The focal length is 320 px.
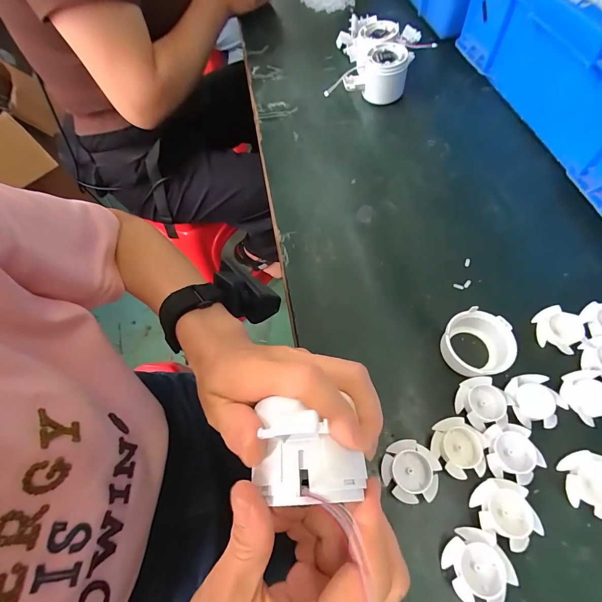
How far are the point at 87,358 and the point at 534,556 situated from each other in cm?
35.4

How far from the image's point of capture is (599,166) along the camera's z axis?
33.3 cm

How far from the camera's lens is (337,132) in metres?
0.441

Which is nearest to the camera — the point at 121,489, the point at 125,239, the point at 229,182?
the point at 121,489

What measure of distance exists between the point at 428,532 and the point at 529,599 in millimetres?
67

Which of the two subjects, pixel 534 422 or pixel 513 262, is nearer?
pixel 534 422

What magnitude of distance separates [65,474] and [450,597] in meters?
0.260

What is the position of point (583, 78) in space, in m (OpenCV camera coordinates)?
(0.288, -0.227, 0.328)

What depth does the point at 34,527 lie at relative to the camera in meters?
0.192

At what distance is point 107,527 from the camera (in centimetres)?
22.7

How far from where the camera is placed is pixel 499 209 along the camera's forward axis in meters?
0.362

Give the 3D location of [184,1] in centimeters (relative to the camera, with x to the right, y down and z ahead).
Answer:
(-17.9, -46.2, 49.6)

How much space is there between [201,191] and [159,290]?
1.368ft

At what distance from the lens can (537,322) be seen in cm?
29.2

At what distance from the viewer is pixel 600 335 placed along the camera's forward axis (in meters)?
0.275

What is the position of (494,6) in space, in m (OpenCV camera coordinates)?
(0.256, -0.391, 0.427)

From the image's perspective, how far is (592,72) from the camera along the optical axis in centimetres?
31.4

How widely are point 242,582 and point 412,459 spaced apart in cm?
15.4

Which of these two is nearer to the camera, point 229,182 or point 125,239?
point 125,239

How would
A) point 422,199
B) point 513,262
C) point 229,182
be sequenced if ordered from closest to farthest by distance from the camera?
point 513,262 → point 422,199 → point 229,182

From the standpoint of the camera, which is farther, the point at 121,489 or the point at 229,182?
the point at 229,182

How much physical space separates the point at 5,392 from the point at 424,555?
0.938 feet

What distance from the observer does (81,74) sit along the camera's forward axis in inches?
18.34
